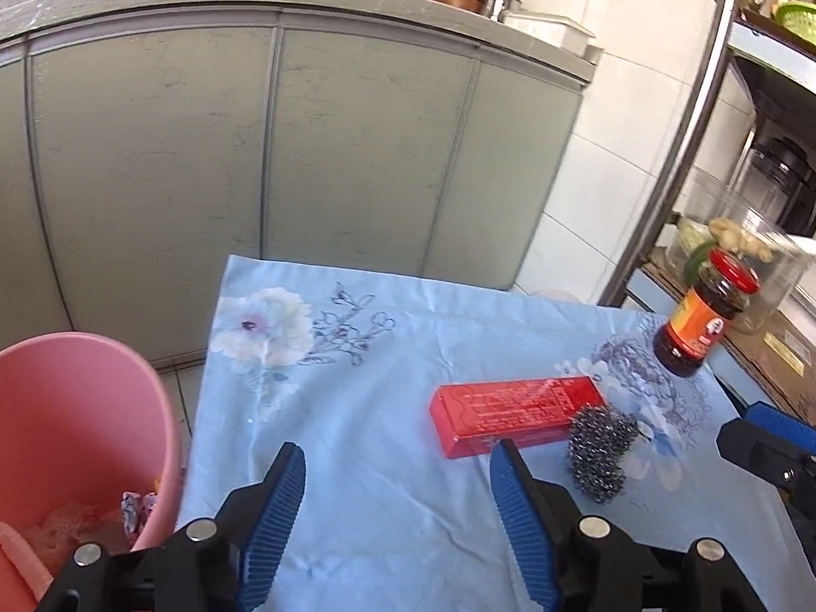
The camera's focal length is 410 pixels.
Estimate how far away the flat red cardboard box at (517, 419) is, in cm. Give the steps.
Actual size ≈ 4.6 cm
Edge pixels: (514, 380), (519, 446)
Size in the image = √((519 − 514)² + (446 − 380)²) = 66 px
Distance = focal length × actual size / size in the image = 410 × 4.6 / 66 = 28.6 cm
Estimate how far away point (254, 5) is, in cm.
42.0
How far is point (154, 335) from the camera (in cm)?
71.2
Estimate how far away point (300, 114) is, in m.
0.593
